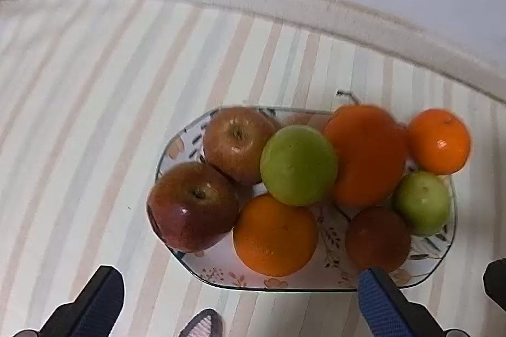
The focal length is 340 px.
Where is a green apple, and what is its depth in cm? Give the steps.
Location: (297, 164)
Endpoints: (299, 125), (299, 206)
Apparent size = 206 - 125 = 81 px
Actual size ≈ 5.4 cm
Distance = focal length * actual size / apparent size = 340 * 5.4 / 81 = 22.7 cm
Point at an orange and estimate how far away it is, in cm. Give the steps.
Location: (275, 235)
Endpoints: (236, 224), (314, 252)
Apparent size = sqrt((314 - 236)^2 + (252 - 224)^2) = 83 px
Actual size ≈ 6.2 cm
Distance = focal length * actual size / apparent size = 340 * 6.2 / 83 = 25.4 cm
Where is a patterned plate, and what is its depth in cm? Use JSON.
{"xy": [428, 270], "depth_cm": 25.6}
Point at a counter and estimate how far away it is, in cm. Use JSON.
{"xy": [61, 111], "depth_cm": 32.5}
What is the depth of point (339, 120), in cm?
25.0
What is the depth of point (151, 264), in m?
0.279
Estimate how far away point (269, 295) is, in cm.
27.3
